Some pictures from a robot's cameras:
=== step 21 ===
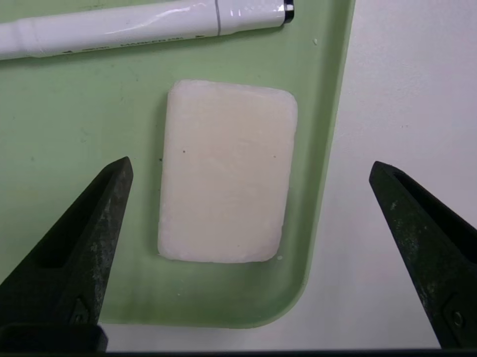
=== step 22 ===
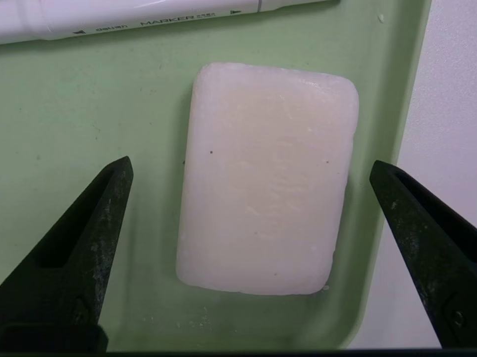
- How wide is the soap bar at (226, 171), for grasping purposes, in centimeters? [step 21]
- For the soap bar at (226, 171), the width is 5.9 centimetres.
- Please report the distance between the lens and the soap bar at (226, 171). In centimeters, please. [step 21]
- The soap bar at (226, 171) lies at roughly 14.7 centimetres from the camera.
